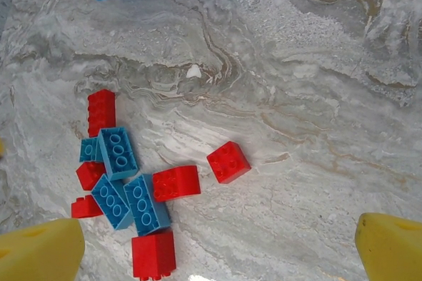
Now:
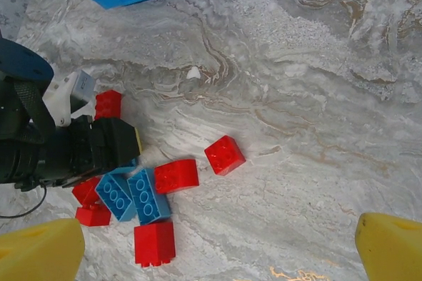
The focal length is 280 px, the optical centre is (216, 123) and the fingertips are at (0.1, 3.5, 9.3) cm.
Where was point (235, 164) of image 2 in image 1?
[240, 172]
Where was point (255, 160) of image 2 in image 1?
[261, 167]
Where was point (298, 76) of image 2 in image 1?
[308, 78]
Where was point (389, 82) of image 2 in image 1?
[409, 86]
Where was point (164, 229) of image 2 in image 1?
[164, 240]
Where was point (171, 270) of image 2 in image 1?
out of view
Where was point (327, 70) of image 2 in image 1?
[340, 72]
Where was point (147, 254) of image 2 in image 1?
[146, 267]
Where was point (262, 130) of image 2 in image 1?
[269, 135]
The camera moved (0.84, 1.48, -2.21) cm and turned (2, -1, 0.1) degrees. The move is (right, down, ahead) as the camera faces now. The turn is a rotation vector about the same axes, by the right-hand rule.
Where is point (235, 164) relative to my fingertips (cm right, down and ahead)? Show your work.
In image 1: (240, 172)
Lens distortion: small
Corrected for the turn = (240, 172) rotated by (-2, 1, -0.1) degrees = (245, 182)
Shift in y = 182 − 164 = 18 px
Pixels from centre = 182 − 123 = 59 px
Depth = (focal length × move down − pixels from centre × move ahead) / shift = (280 × 1.48 − 59 × (-2.21)) / 18 = (414.4 − (-130.39)) / 18 = 544.79 / 18 = 30.3 cm
Right of the camera = (x − centre x) × depth / focal length = (235 − 216) × 30.3 / 280 = 2.1 cm
Down from the camera = (y − centre y) × depth / focal length = (164 − 123) × 30.3 / 280 = 4.4 cm
Offset = (right, down, depth) − fingertips = (2.1, 4.4, 30.3) − (0.1, 3.5, 9.3) = (2.0, 0.9, 21.0) cm
Between the fingers? no
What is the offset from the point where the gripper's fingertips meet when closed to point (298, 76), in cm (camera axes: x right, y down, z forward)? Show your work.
In image 1: (308, 78)
Lens distortion: small
Corrected for the turn = (308, 78) rotated by (-2, 1, -0.1) degrees = (313, 88)
Shift in x = 313 − 298 = 15 px
Pixels from centre = 313 − 216 = 97 px
Depth = (focal length × move right − pixels from centre × move ahead) / shift = (280 × 0.84 − 97 × (-2.21)) / 15 = (235.2 − (-214.37)) / 15 = 449.57 / 15 = 30.0 cm
Right of the camera = (x − centre x) × depth / focal length = (298 − 216) × 30.0 / 280 = 8.8 cm
Down from the camera = (y − centre y) × depth / focal length = (76 − 123) × 30.0 / 280 = -5.0 cm
Offset = (right, down, depth) − fingertips = (8.8, -5.0, 30.0) − (0.1, 3.5, 9.3) = (8.7, -8.5, 20.7) cm
Between the fingers? no
